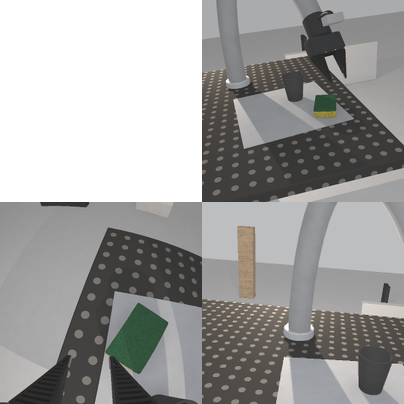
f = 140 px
Going straight from the point at (167, 386) to the sponge near (137, 338) covers 107 mm.
The vector from the point at (120, 325) to the point at (193, 202) has a length of 2779 mm.
The 3D distance between the point at (101, 298) and the point at (88, 388) comes to 154 mm.
In camera coordinates, the sponge near (137, 338) has a depth of 196 mm.
As the crow flies, the point at (133, 257) to the point at (65, 325) is 665 mm.
Seen from the camera, the point at (88, 388) lies at a depth of 192 mm.
